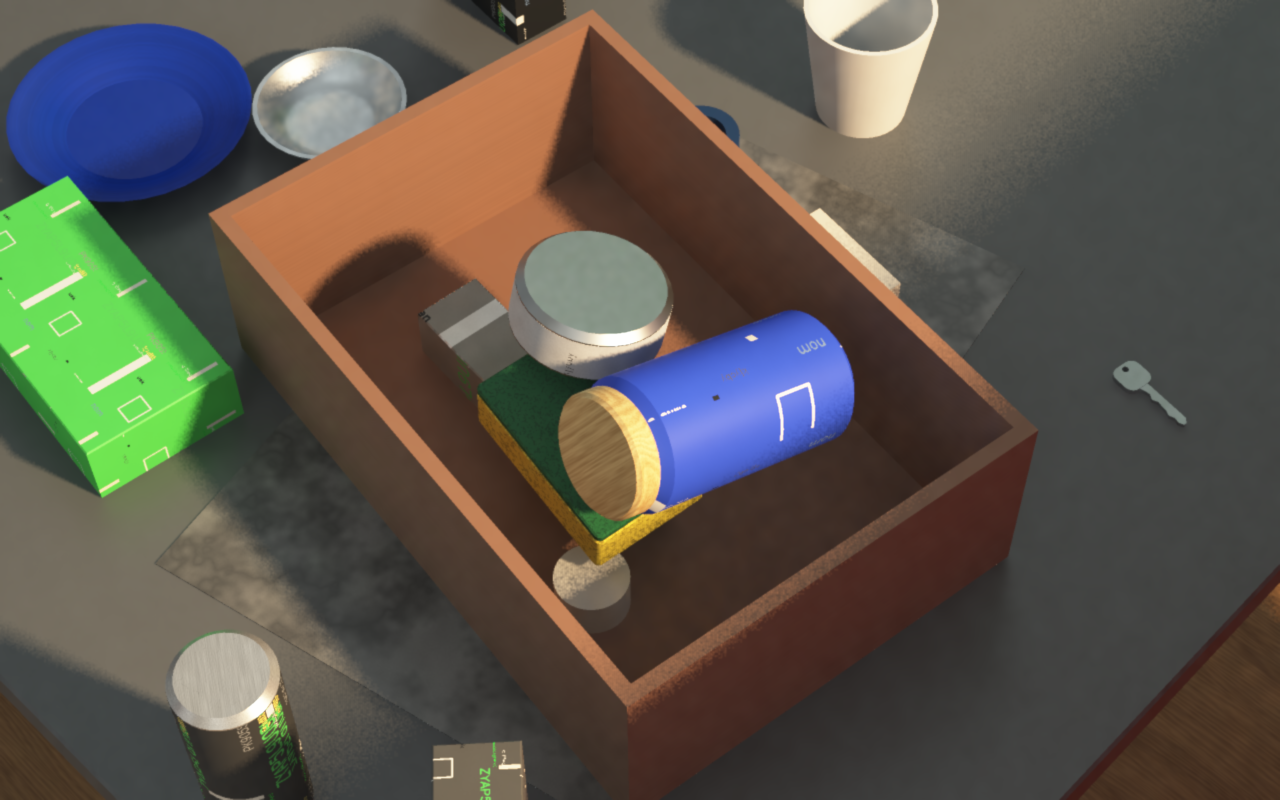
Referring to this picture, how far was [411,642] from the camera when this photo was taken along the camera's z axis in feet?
3.903

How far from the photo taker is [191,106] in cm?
141.8

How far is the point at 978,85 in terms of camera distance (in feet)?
4.692

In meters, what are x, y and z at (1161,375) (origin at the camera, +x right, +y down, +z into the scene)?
(0.304, -0.014, 1.292)

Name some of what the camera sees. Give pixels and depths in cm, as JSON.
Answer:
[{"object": "plate", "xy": [129, 111], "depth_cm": 141.6}, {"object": "bowl", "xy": [325, 99], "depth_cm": 142.1}]

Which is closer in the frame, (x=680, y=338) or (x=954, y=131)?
(x=680, y=338)

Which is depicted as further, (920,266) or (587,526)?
(920,266)

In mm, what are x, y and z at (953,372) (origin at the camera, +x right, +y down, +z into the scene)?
(162, -14, 1146)

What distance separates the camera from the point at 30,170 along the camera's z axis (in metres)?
1.364

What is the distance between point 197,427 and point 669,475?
31.9 cm

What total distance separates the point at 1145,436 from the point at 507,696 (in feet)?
1.296

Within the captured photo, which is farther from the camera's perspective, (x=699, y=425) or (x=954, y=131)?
(x=954, y=131)

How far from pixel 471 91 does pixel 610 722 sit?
39.6cm

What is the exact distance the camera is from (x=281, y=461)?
125.9 cm

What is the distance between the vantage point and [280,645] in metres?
1.190

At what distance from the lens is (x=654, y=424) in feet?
3.542

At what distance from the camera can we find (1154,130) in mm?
1406

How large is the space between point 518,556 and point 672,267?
0.311 m
